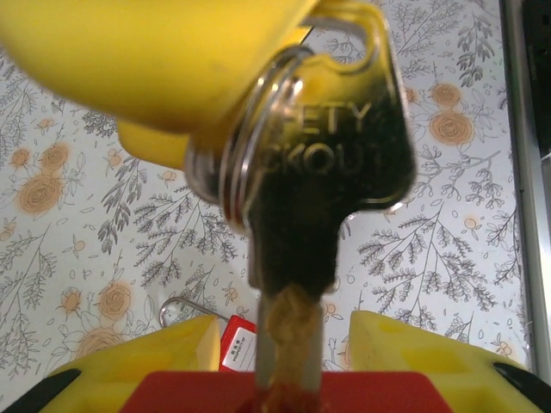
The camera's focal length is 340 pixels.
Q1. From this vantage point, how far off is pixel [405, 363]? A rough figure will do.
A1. 7 cm

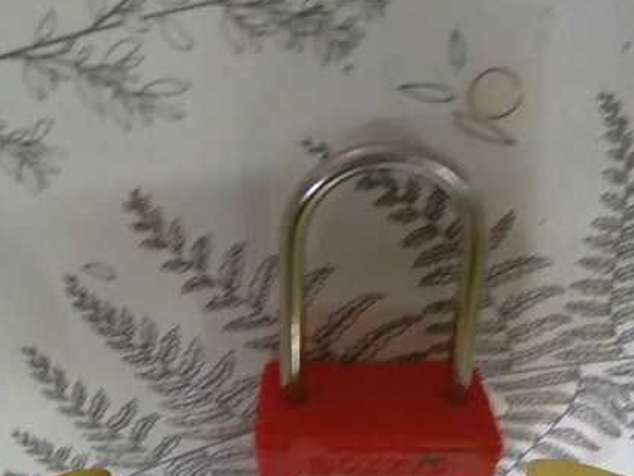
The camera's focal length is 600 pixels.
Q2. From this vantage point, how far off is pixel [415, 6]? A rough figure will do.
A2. 8 cm

